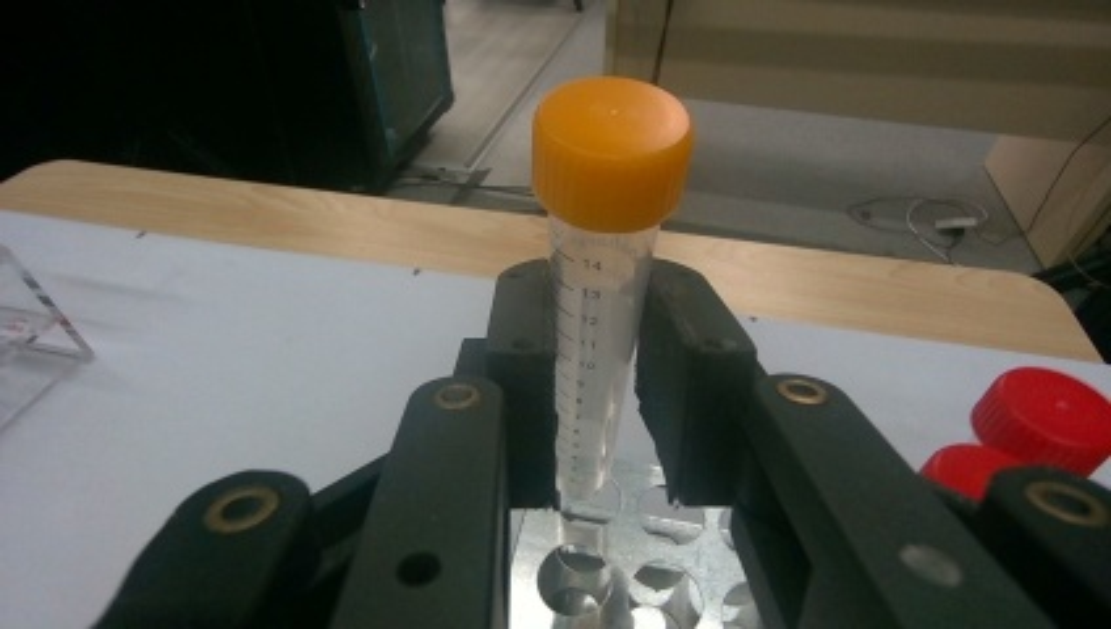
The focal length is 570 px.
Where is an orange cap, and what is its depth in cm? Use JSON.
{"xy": [611, 124], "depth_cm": 6.4}
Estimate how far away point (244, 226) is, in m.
0.42
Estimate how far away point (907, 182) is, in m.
1.73
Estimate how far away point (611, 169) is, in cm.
6.0
